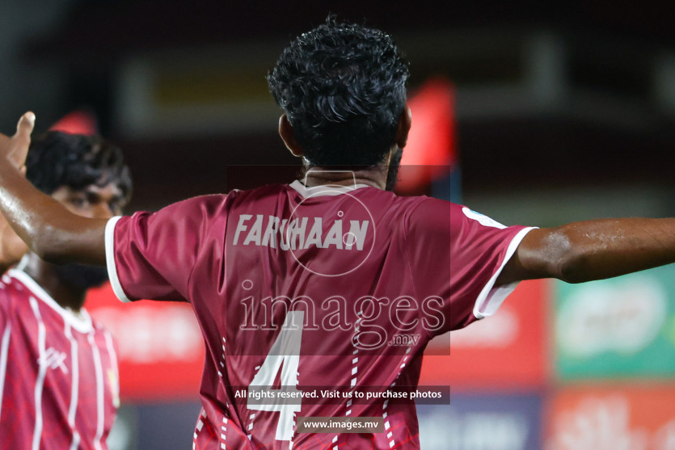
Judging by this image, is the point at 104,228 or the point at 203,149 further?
the point at 203,149

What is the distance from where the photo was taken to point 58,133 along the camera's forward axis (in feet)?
21.3

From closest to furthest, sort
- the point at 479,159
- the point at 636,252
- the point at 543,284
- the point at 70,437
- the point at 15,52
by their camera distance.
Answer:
the point at 636,252 < the point at 70,437 < the point at 543,284 < the point at 479,159 < the point at 15,52

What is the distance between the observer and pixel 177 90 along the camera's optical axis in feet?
119

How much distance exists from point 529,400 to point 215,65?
1913cm

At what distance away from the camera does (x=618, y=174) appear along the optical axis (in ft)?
87.5

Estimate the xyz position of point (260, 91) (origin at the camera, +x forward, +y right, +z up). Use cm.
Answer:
(3529, -105, 183)

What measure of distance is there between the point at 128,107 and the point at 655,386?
20426 mm

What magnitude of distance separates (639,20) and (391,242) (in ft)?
104

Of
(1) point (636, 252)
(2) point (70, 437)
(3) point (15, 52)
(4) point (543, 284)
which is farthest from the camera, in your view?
(3) point (15, 52)

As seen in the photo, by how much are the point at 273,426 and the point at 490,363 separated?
43.5ft

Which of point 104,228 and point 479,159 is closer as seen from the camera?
point 104,228

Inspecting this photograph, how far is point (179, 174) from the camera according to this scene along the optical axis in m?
31.8

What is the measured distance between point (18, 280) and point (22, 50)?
34.0 metres

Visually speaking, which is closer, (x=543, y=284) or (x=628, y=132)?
(x=543, y=284)

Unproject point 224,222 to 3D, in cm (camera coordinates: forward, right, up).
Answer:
(433, -19, 0)

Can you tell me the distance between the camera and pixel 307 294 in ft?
13.7

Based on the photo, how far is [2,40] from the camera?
40.8 meters

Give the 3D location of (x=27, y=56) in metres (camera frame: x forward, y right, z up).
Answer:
(39.40, -4.73, 2.58)

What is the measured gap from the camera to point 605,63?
34.1 meters

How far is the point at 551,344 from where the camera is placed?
1734 cm

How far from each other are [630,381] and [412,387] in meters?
13.0

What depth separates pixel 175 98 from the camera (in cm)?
3619
